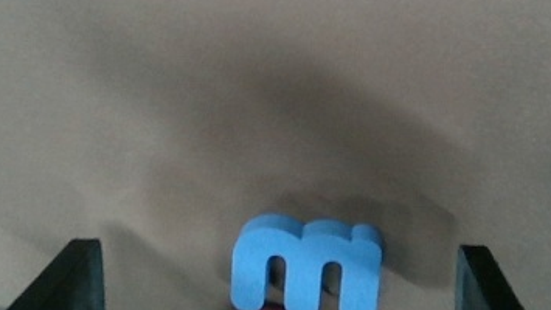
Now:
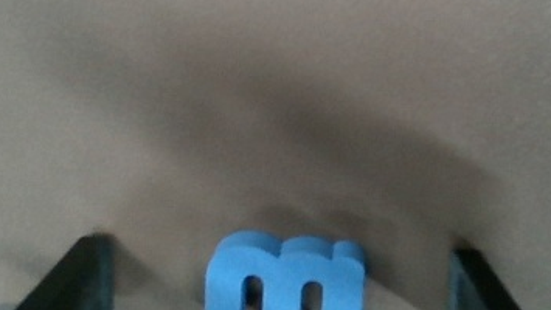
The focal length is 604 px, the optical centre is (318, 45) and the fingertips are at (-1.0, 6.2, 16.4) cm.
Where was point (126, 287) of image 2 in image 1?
[155, 266]
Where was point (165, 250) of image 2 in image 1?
[192, 231]
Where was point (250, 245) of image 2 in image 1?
[273, 227]
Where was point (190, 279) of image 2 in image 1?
[216, 259]
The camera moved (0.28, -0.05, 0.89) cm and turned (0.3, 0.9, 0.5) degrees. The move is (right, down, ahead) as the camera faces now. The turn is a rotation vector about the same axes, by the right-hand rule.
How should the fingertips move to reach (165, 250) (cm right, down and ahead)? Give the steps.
In image 1: (192, 231)
Lens distortion: small
Without the rotation = (192, 231) rotated by (-0.3, -0.9, -0.5) degrees = (184, 236)
Disparity in x = 184 - 165 = 19 px
Pixels from centre = 184 - 318 = -134 px
Depth = (focal length · move right - pixels from centre · move ahead) / disparity = (604 · 0.28 - (-134) · 0.89) / 19 = (169.12 - (-119.26)) / 19 = 288.38 / 19 = 15.2 cm
Right of the camera = (x - centre x) · depth / focal length = (165 - 318) · 15.2 / 604 = -3.9 cm
Down from the camera = (y - centre y) · depth / focal length = (250 - 45) · 15.2 / 604 = 5.2 cm
Offset = (right, down, depth) - fingertips = (-3.9, 5.2, 15.2) - (-1.0, 6.2, 16.4) = (-2.9, -1.0, -1.2) cm
Between the fingers? maybe
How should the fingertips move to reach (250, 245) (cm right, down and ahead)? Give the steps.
In image 1: (273, 227)
Lens distortion: small
Without the rotation = (273, 227) rotated by (-0.3, -0.9, -0.5) degrees = (265, 231)
Disparity in x = 265 - 250 = 15 px
Pixels from centre = 265 - 318 = -53 px
Depth = (focal length · move right - pixels from centre · move ahead) / disparity = (604 · 0.28 - (-53) · 0.89) / 15 = (169.12 - (-47.17)) / 15 = 216.29 / 15 = 14.4 cm
Right of the camera = (x - centre x) · depth / focal length = (250 - 318) · 14.4 / 604 = -1.6 cm
Down from the camera = (y - centre y) · depth / focal length = (245 - 45) · 14.4 / 604 = 4.8 cm
Offset = (right, down, depth) - fingertips = (-1.6, 4.8, 14.4) - (-1.0, 6.2, 16.4) = (-0.6, -1.4, -2.0) cm
Between the fingers? maybe
